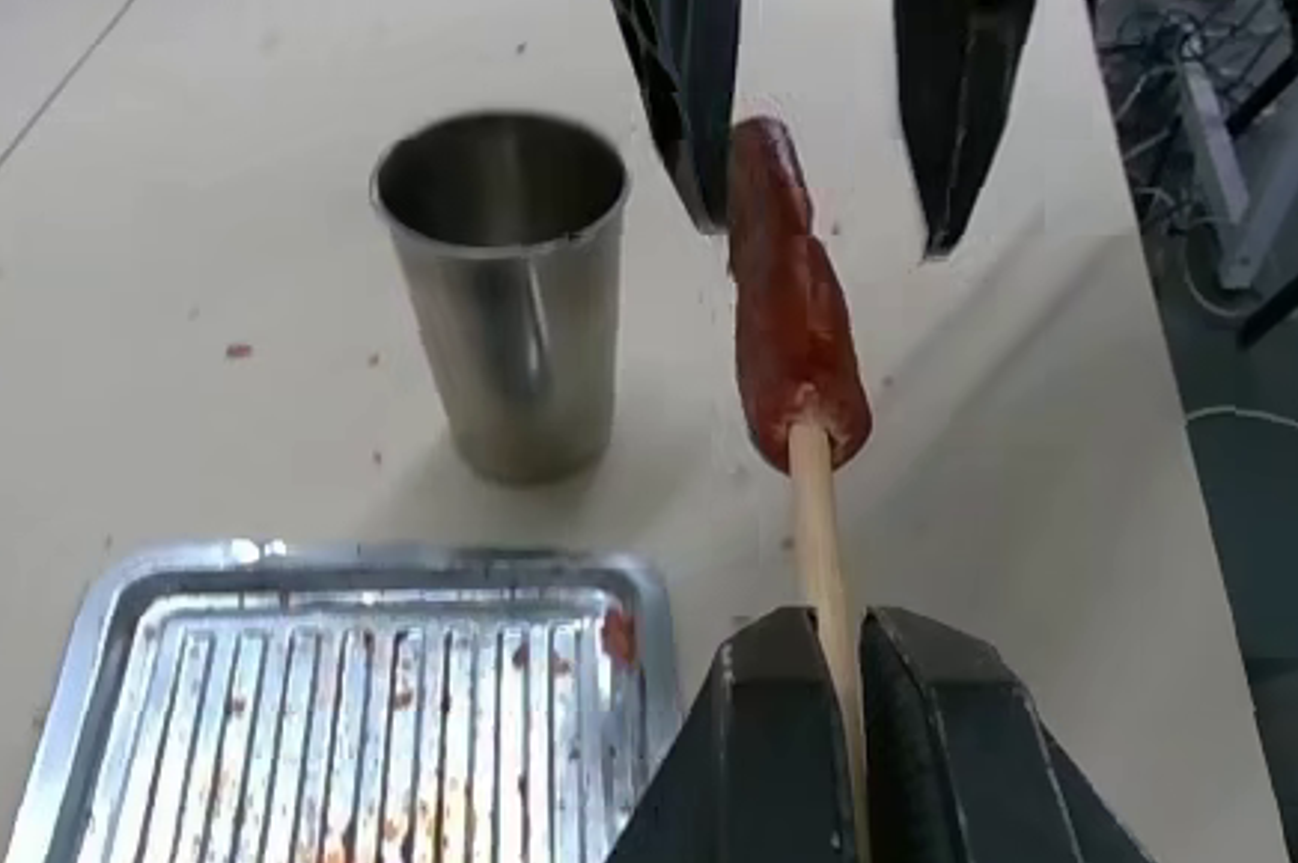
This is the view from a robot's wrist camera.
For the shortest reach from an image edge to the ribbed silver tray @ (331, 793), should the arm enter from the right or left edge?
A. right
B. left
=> B
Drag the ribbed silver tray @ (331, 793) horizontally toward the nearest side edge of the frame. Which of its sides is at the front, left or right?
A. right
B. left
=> B
